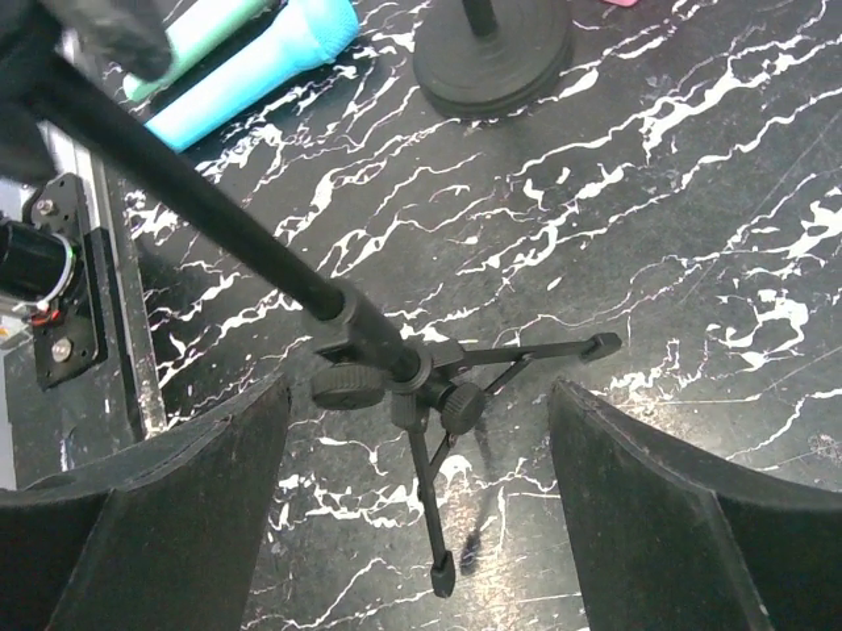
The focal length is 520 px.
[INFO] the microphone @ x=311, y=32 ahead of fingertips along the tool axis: 0.314 meters
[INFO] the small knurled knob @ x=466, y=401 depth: 0.216 meters
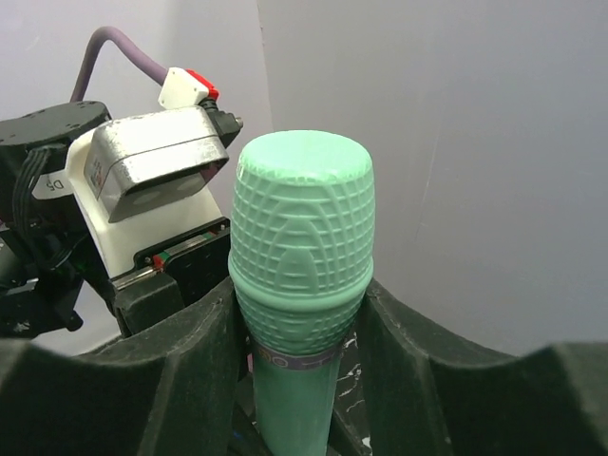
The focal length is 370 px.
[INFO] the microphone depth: 0.096 meters
